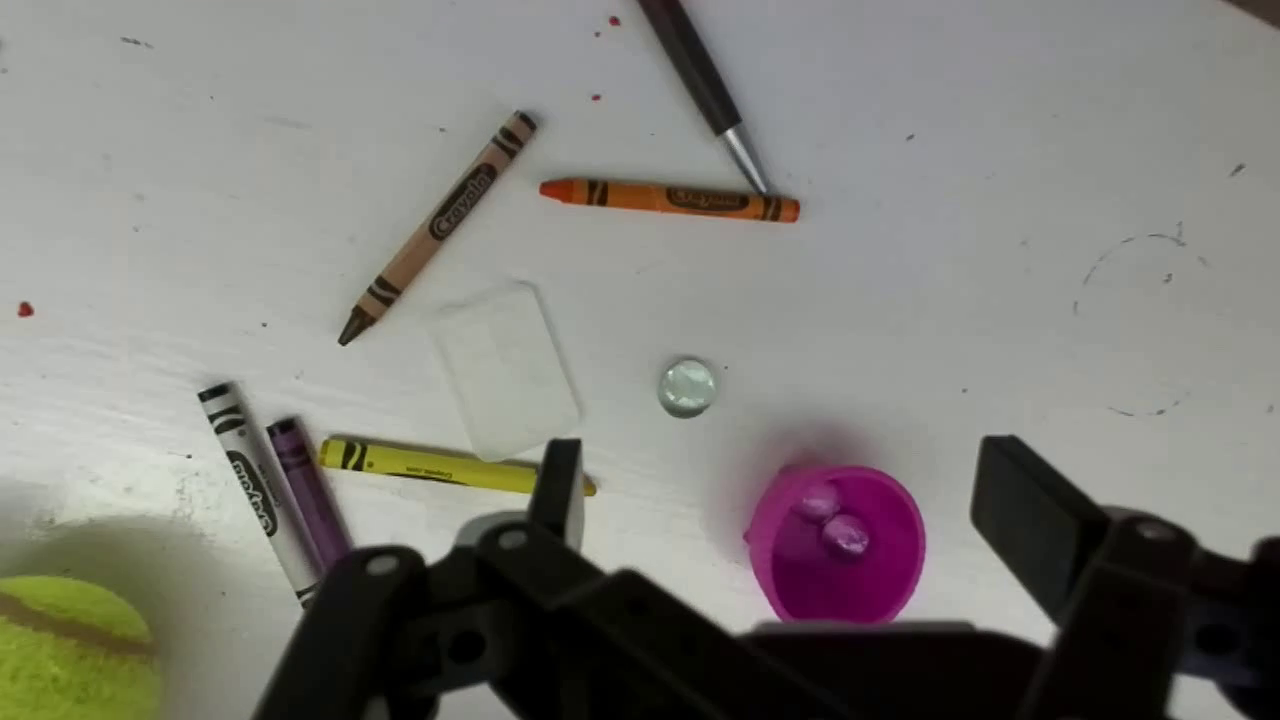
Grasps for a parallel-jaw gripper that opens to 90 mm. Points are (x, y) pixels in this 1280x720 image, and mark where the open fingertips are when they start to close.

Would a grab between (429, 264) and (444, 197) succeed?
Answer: No

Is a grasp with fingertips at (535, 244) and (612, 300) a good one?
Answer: No

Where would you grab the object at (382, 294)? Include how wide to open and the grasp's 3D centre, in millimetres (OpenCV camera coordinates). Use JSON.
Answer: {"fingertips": [[395, 197], [477, 262]], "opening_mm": 32, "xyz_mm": [-67, -43, 235]}

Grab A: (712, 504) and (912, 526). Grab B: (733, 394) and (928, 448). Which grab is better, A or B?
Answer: A

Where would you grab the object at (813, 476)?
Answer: [[752, 618], [876, 437]]

